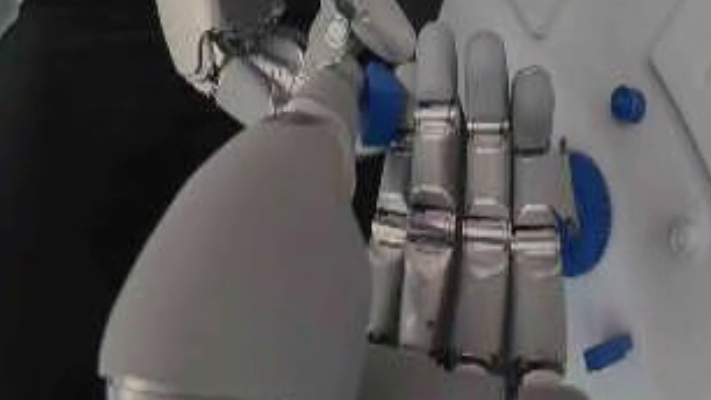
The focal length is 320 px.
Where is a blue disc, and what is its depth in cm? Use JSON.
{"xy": [582, 252], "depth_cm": 13.9}
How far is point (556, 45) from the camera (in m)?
0.164
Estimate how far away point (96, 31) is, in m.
1.036
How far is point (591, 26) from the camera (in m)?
0.134
